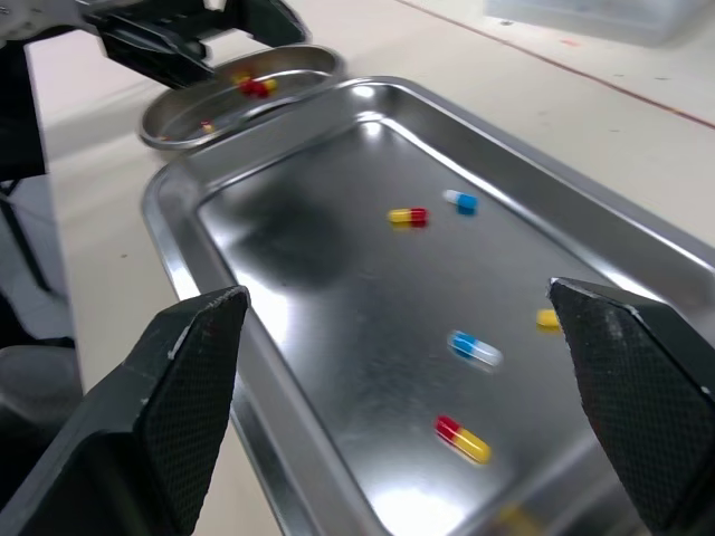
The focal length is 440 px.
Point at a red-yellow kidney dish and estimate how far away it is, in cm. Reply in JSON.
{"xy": [169, 122], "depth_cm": 37.5}
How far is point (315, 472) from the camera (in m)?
0.166
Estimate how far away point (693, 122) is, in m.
0.279
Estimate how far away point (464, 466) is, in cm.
16.8
